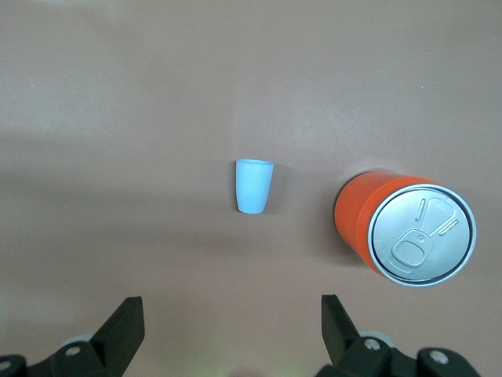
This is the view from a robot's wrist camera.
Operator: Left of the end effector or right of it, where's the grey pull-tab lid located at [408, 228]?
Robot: Right
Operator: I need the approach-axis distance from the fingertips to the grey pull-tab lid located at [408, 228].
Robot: 11.7 inches
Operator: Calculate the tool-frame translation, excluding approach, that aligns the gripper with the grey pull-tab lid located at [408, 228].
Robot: 10.0 inches to the right, then 1.4 inches down
